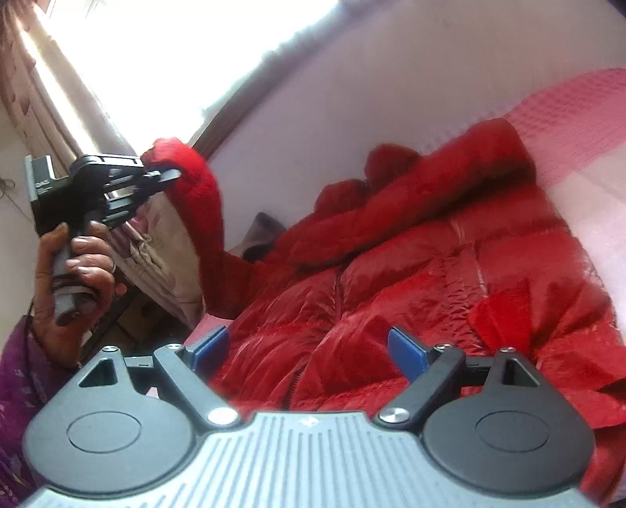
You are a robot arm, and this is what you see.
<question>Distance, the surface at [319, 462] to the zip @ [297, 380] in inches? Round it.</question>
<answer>8 in</answer>
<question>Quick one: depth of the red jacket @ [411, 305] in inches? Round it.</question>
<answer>8 in</answer>
